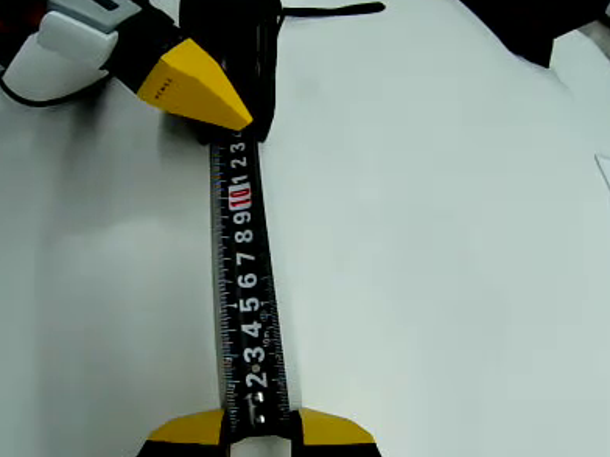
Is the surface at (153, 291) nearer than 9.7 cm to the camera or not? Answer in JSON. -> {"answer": false}
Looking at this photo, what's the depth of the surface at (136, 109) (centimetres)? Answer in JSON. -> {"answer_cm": 18.1}
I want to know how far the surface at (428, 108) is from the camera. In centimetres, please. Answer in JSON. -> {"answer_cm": 20.2}
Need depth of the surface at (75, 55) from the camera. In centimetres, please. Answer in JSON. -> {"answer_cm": 9.6}
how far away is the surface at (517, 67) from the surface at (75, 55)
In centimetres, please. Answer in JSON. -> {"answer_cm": 35.8}
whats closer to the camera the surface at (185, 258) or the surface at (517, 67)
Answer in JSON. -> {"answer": "surface at (185, 258)"}
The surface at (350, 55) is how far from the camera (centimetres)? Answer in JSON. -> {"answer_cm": 21.3}
